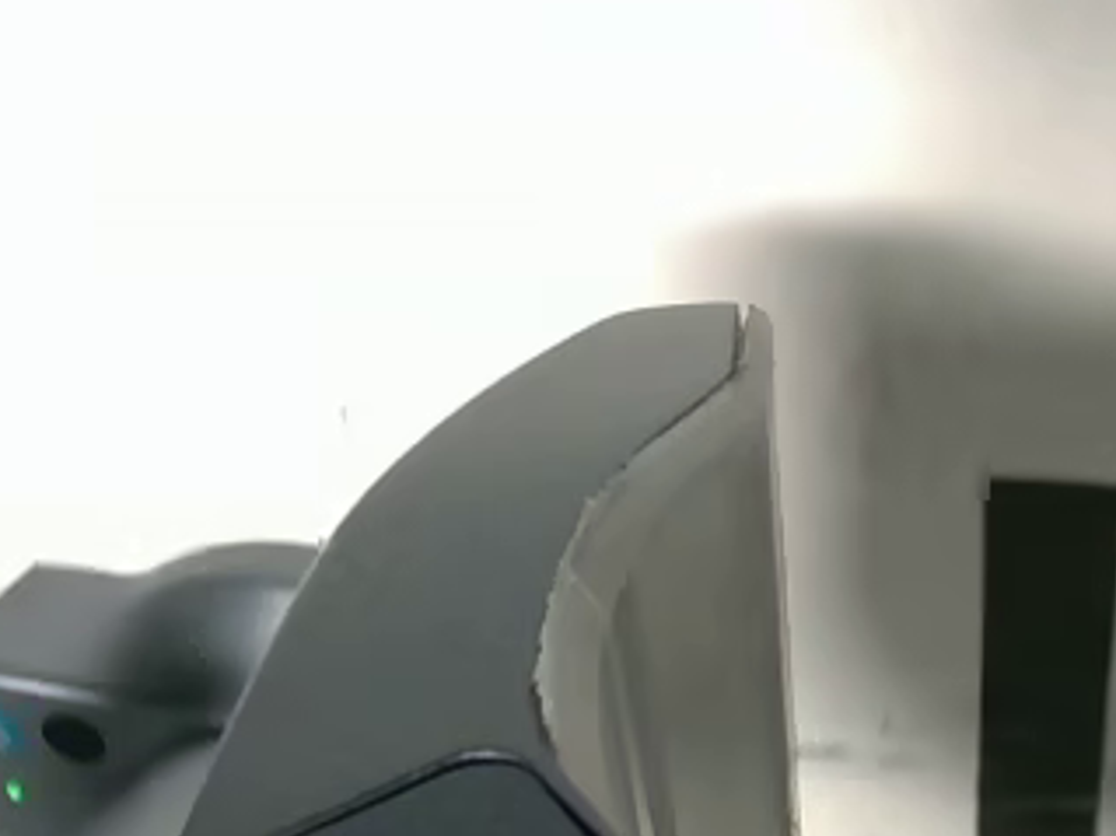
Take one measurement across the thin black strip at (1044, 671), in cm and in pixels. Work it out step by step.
Physical size ≈ 1.9 cm
Edges: (984, 667), (1106, 676)
Apparent size = √((1106 - 984)² + (676 - 667)²) = 122 px
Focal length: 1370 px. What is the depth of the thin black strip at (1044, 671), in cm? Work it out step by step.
Distance = focal length × physical size / apparent size = 1370 × 1.9 / 122 = 21.3 cm
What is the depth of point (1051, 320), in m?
0.183
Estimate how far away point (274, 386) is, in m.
0.216
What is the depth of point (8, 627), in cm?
23.4
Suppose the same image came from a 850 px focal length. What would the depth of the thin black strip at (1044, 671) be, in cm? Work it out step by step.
Distance = focal length × physical size / apparent size = 850 × 1.9 / 122 = 13.2 cm
